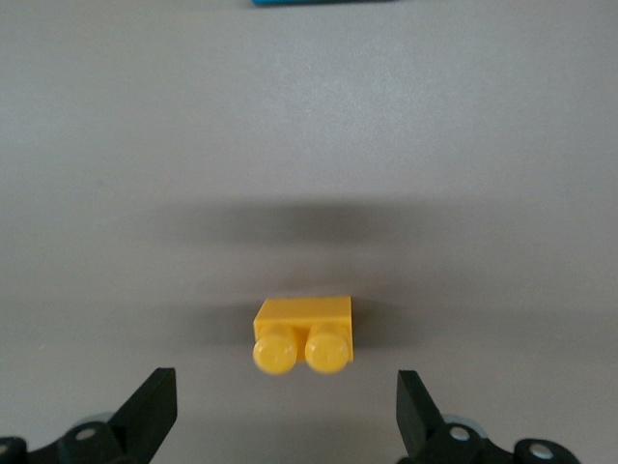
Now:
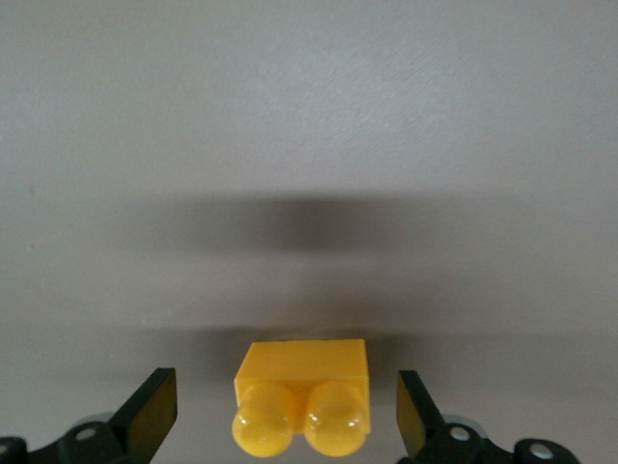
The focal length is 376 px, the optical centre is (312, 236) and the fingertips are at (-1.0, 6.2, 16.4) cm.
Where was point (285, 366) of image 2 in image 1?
[290, 313]
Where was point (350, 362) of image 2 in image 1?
[339, 310]
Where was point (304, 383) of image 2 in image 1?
[305, 324]
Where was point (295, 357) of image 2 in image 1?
[299, 308]
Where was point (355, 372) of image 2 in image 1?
[343, 316]
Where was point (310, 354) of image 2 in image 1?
[310, 306]
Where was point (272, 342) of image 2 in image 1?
[281, 298]
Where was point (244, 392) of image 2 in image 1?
[261, 330]
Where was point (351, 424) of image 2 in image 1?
[338, 350]
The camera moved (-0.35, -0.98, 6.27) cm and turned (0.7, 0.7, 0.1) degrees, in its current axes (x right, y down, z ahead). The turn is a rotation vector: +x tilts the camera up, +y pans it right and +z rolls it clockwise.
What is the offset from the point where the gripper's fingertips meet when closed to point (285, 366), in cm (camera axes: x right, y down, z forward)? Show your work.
In image 1: (290, 313)
Lens distortion: small
Corrected for the turn = (290, 313) rotated by (-0.7, -0.7, -0.1) degrees = (285, 318)
Disparity in y = 318 − 366 = -48 px
Pixels from centre = 318 − 236 = 82 px
Depth = (focal length × move down − pixels from centre × move ahead) / disparity = (376 × (-0.98) − 82 × 6.27) / (-48) = (-368.48 − 514.14) / (-48) = -882.62 / (-48) = 18.4 cm
Right of the camera = (x − centre x) × depth / focal length = (285 − 312) × 18.4 / 376 = -1.3 cm
Down from the camera = (y − centre y) × depth / focal length = (366 − 236) × 18.4 / 376 = 6.4 cm
From the fingertips = (right, down, depth) − fingertips = (-1.3, 6.4, 18.4) − (-1.0, 6.2, 16.4) = (-0.3, 0.2, 2.0) cm
Between the fingers? no
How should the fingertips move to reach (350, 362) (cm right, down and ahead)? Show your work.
In image 1: (339, 310)
Lens distortion: small
Corrected for the turn = (339, 310) rotated by (-0.7, -0.7, -0.1) degrees = (335, 315)
Disparity in y = 315 − 362 = -47 px
Pixels from centre = 315 − 236 = 79 px
Depth = (focal length × move down − pixels from centre × move ahead) / disparity = (376 × (-0.98) − 79 × 6.27) / (-47) = (-368.48 − 495.33) / (-47) = -863.81 / (-47) = 18.4 cm
Right of the camera = (x − centre x) × depth / focal length = (350 − 312) × 18.4 / 376 = 1.9 cm
Down from the camera = (y − centre y) × depth / focal length = (362 − 236) × 18.4 / 376 = 6.2 cm
From the fingertips = (right, down, depth) − fingertips = (1.9, 6.2, 18.4) − (-1.0, 6.2, 16.4) = (2.9, 0.0, 2.0) cm
Between the fingers? no
